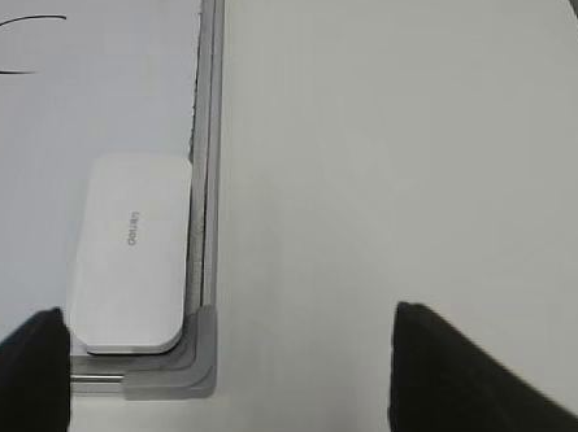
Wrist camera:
- If you slide a card upward over the picture from the bottom, which of the grey corner cap at column 187, row 378 or the white rounded plastic eraser disappears sooner?
- The grey corner cap.
- Moving the white rounded plastic eraser which way, right or left, would make it more off-centre in the picture?
- Left.
